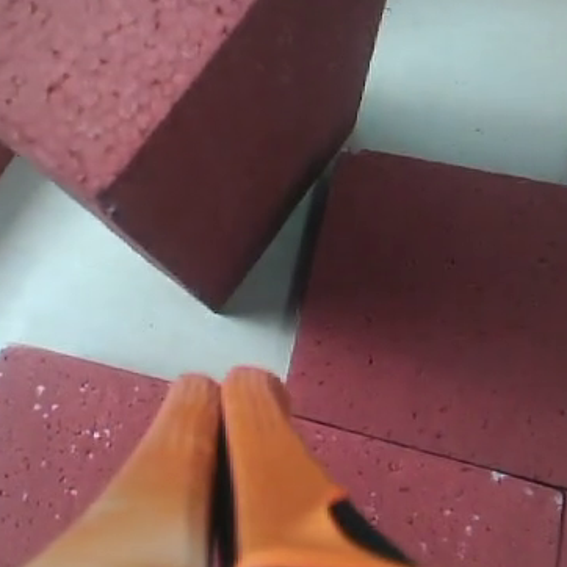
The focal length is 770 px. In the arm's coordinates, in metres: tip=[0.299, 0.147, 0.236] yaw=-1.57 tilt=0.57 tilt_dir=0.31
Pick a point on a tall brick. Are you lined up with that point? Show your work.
Tall brick: pixel (166, 55)
Where the gripper would land: (307, 394)
Offset right in the image ≈ -0.014 m
Offset up in the image ≈ 0.066 m
Image right, in the arm's axes = (cos(yaw), sin(yaw)) = (cos(-1.57), sin(-1.57)) = (0.001, -1.000)
Image up, in the arm's axes = (-sin(yaw), cos(yaw)) = (1.000, 0.001)
Move = offset right × image right + offset up × image up = -0.014 × (0.001, -1.000) + 0.066 × (1.000, 0.001) = (0.066, 0.014) m
Goal = tip + move = (0.299, 0.147) + (0.066, 0.014) = (0.365, 0.161) m
Distance to move = √(0.066² + 0.014²) = 0.067 m
Lined up (within 0.02 m)? 0.067 ≥ 0.02, so no
